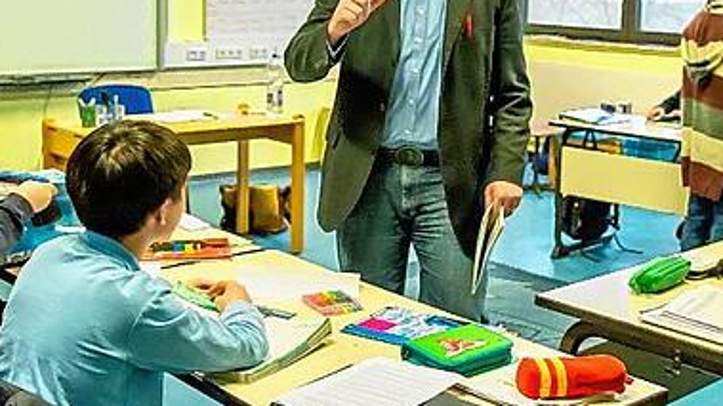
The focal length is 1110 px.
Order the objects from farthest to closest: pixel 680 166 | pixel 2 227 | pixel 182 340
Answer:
pixel 680 166 → pixel 2 227 → pixel 182 340

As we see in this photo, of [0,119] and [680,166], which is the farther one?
[0,119]

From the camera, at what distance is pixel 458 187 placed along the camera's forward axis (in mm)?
2562

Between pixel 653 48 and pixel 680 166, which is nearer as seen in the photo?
pixel 680 166

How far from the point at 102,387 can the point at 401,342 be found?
54 centimetres

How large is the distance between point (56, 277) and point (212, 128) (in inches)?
146

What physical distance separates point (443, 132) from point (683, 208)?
2.88 m

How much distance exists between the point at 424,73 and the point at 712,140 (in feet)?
6.50

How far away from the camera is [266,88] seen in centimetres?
723

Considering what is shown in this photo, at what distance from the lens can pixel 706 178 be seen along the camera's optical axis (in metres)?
4.15

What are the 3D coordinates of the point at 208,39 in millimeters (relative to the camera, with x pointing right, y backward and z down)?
(-946, -6949, -1023)

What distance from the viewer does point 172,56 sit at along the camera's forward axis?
6.80 metres

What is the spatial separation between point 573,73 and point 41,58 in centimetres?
344

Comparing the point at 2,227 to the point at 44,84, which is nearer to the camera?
the point at 2,227

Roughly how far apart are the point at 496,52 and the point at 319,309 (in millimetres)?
858

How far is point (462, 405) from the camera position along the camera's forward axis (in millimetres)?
1662

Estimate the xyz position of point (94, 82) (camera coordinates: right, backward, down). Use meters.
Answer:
(-1.55, -6.57, -0.70)

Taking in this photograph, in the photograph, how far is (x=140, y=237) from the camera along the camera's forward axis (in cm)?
175

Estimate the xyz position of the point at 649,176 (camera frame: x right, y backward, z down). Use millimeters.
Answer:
(1360, -5172, -126)

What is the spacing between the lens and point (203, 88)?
277 inches

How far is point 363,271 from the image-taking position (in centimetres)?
262

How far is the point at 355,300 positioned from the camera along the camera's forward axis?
7.24ft

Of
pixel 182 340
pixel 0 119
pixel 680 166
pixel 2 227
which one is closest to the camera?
pixel 182 340
